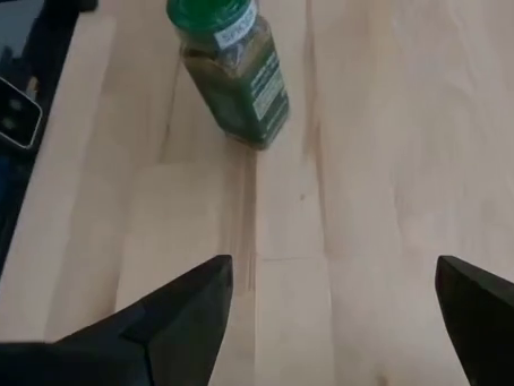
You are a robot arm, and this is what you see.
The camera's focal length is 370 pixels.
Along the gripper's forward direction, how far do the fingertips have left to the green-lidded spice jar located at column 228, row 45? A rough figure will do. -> Still 11cm.
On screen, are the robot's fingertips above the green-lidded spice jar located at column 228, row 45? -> No.
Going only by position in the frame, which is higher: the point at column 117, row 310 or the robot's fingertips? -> The robot's fingertips are higher in the frame.
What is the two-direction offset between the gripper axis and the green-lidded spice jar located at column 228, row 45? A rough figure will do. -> The gripper should go 5cm left and 7cm up.
